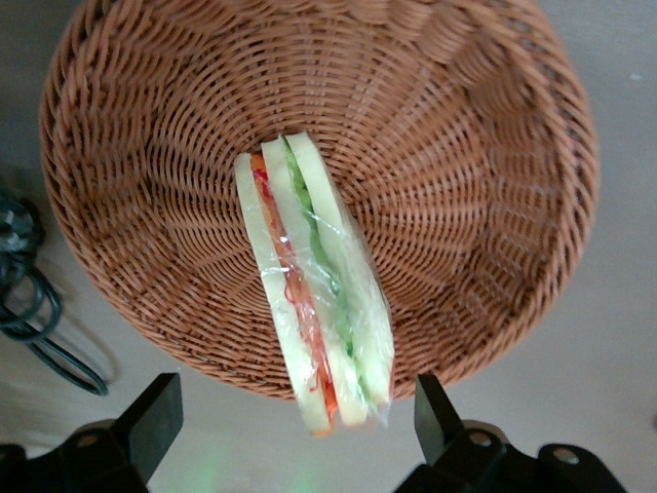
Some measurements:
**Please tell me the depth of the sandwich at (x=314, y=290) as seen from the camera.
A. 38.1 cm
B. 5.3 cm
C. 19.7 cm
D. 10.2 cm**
C.

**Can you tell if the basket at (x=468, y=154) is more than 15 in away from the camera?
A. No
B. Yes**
A.

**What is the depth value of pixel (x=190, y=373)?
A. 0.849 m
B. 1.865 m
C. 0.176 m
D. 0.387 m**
D.

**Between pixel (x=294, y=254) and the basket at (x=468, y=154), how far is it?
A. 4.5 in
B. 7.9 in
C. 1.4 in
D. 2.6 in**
A.

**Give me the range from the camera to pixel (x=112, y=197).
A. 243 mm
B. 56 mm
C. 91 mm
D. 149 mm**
A.

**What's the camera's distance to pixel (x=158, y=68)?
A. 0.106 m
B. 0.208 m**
B.

